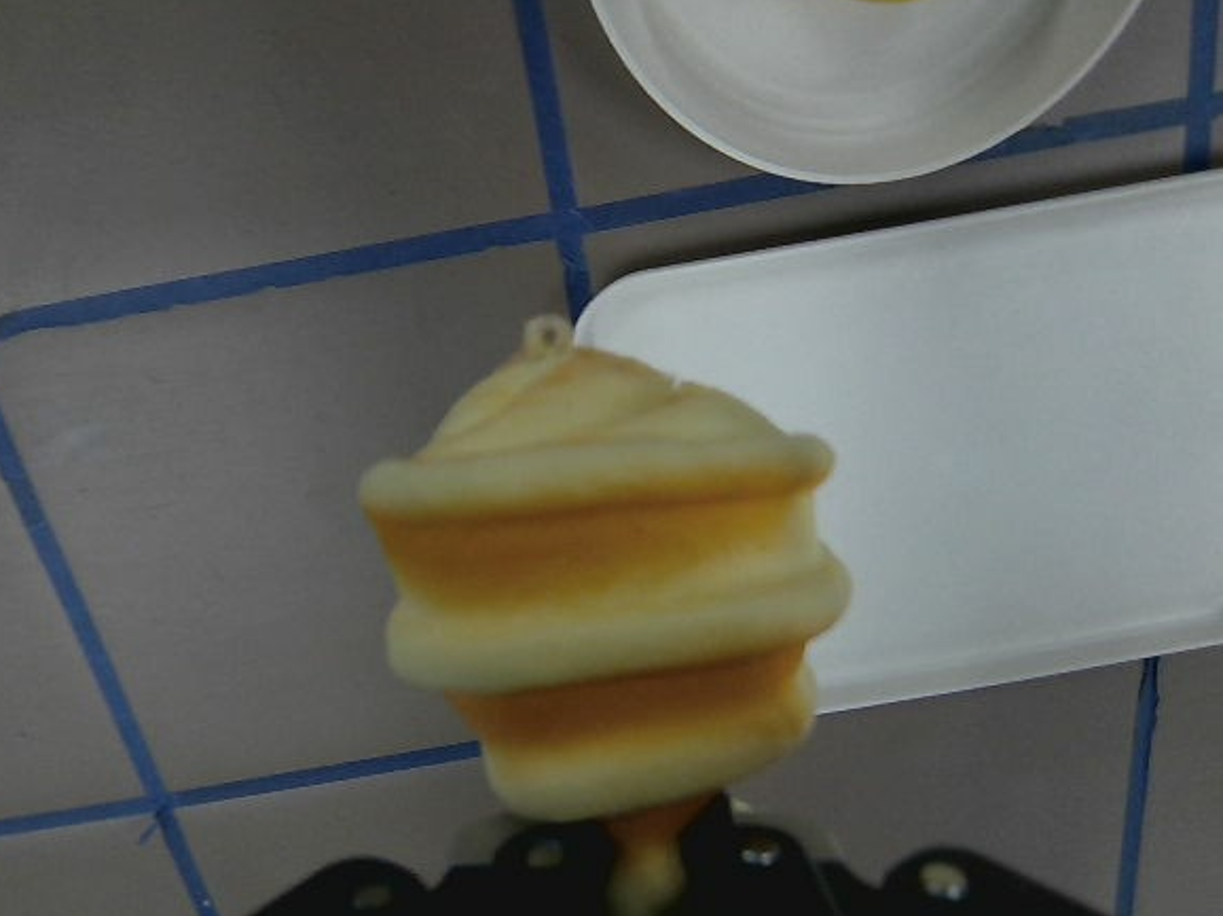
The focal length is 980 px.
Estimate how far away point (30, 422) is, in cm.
39.5
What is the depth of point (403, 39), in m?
0.344
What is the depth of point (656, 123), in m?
0.359
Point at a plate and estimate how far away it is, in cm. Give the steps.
Pixel: (815, 85)
Edges: (616, 47), (1105, 47)
Size in the image = 1105 - 616 = 489 px
True size: about 16.8 cm
Distance from the camera = focal length * true size / size in the image = 980 * 16.8 / 489 = 33.7 cm
